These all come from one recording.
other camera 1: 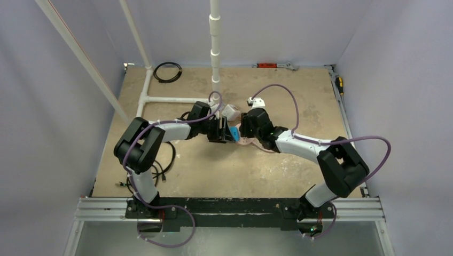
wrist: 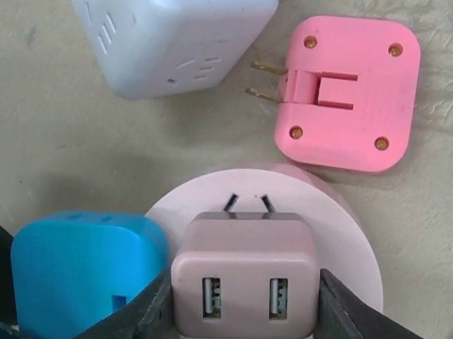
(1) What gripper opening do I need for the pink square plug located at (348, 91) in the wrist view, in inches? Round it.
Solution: 2 inches
